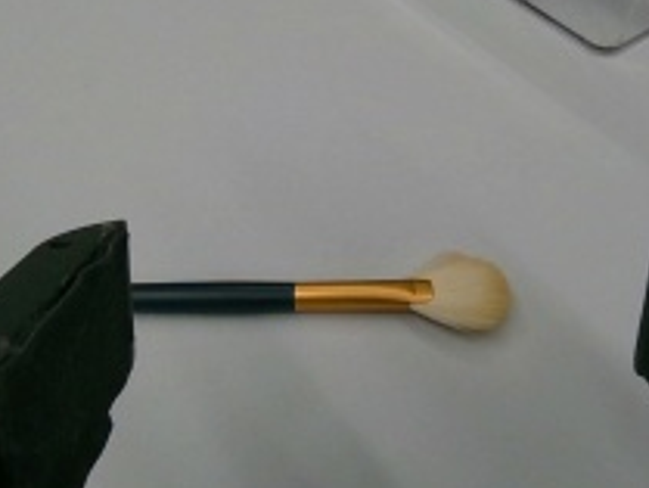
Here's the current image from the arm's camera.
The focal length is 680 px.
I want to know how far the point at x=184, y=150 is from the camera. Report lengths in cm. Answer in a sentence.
The camera sees the point at x=184, y=150 at a depth of 21.1 cm.
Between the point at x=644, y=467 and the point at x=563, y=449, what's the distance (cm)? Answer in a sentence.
Taking depth into account, the point at x=644, y=467 and the point at x=563, y=449 are 1.8 cm apart.
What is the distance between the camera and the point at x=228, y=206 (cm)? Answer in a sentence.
From the lens, the point at x=228, y=206 is about 19.7 cm away.
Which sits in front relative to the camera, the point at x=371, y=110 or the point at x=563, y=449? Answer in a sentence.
Of the point at x=563, y=449 and the point at x=371, y=110, the one nearer the lens is the point at x=563, y=449.
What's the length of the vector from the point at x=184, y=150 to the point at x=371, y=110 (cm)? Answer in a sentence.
The distance of the point at x=184, y=150 from the point at x=371, y=110 is about 6.2 cm.
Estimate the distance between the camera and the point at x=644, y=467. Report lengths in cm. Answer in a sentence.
The range from the camera to the point at x=644, y=467 is 15.4 cm.
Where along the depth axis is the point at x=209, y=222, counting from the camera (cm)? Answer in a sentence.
The picture puts the point at x=209, y=222 at a depth of 19.4 cm.
